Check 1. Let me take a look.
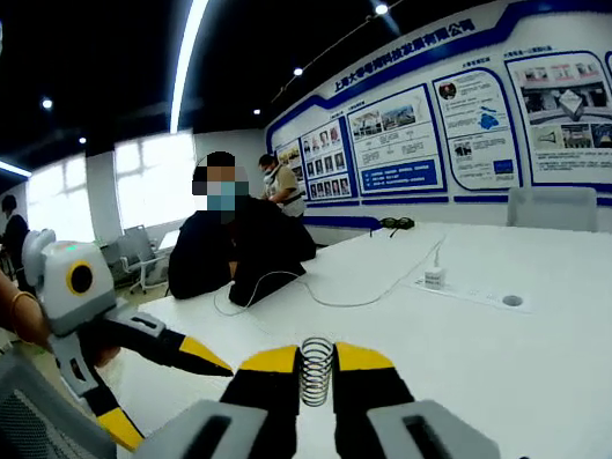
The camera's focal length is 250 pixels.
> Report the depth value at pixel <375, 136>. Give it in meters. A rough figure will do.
2.6 m
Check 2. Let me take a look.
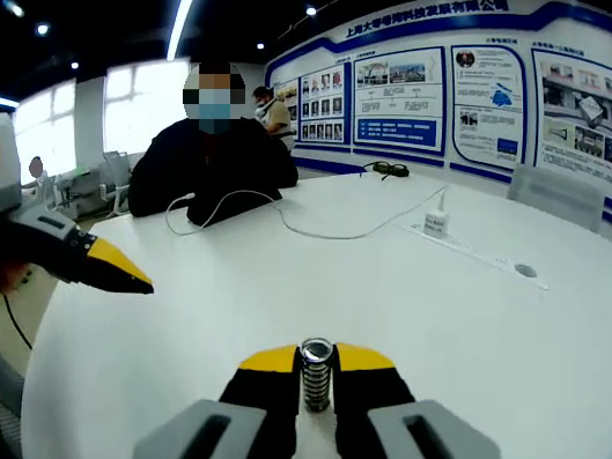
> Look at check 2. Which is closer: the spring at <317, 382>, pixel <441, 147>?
the spring at <317, 382>
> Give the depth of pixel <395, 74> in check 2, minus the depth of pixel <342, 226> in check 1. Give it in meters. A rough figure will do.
-1.5 m
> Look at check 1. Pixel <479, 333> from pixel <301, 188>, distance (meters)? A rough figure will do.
4.0 m
